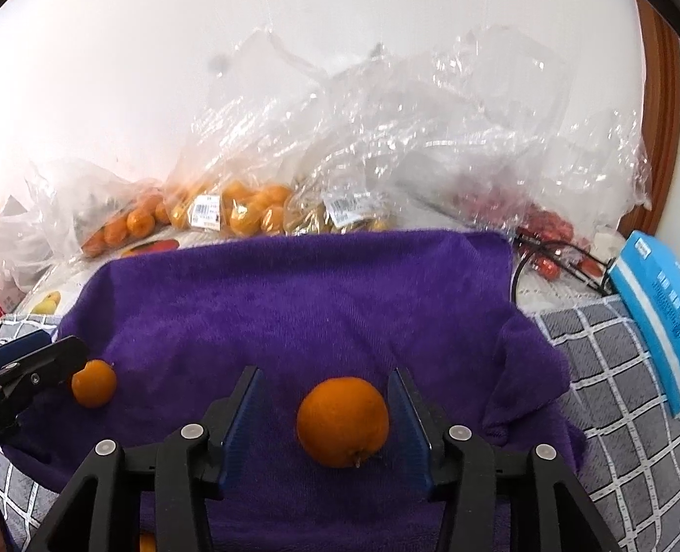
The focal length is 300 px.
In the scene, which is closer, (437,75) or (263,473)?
(263,473)

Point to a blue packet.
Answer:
(665, 317)

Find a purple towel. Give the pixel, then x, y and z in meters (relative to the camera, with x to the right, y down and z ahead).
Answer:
(301, 307), at (-0.028, 0.022, 0.216)

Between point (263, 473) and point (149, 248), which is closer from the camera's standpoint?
point (263, 473)

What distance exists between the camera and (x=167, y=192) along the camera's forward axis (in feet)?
1.135

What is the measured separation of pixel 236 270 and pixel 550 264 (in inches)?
11.03

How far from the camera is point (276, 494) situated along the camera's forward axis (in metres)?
0.115

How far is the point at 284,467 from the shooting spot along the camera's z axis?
12.6 centimetres

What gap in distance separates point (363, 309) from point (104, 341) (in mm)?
215

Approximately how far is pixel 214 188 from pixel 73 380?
250 mm

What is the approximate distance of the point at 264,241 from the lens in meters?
0.235

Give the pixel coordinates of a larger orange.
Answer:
[343,422]

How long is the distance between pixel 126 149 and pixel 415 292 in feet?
1.525

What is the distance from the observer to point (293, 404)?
155 millimetres

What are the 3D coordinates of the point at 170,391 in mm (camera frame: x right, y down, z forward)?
(-109, 73, 161)

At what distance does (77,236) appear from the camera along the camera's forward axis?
0.270 metres

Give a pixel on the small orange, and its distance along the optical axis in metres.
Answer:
(95, 384), 0.138 metres

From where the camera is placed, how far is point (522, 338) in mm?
140

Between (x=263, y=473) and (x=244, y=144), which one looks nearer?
(x=263, y=473)

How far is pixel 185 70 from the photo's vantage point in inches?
11.54

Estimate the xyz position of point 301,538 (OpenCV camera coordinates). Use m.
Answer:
(-0.013, 0.095, 0.079)
